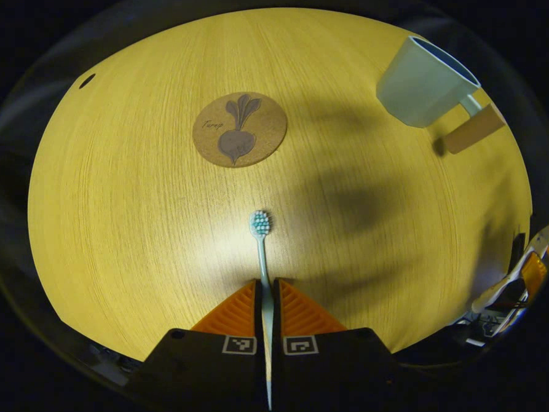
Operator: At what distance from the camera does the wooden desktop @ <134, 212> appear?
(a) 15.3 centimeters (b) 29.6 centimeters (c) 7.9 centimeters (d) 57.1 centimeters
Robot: (a) 15.3 centimeters
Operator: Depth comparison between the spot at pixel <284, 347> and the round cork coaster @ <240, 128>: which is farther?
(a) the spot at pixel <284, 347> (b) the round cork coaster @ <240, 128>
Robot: (b) the round cork coaster @ <240, 128>
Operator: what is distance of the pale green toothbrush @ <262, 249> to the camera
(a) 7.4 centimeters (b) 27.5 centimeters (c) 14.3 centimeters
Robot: (c) 14.3 centimeters
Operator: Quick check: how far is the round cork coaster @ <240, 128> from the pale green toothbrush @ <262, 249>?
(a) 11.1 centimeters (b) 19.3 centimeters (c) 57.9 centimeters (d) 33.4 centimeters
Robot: (a) 11.1 centimeters
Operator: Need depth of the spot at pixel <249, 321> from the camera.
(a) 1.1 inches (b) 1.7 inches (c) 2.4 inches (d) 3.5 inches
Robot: (d) 3.5 inches
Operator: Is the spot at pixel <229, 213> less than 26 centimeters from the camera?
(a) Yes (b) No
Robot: (a) Yes
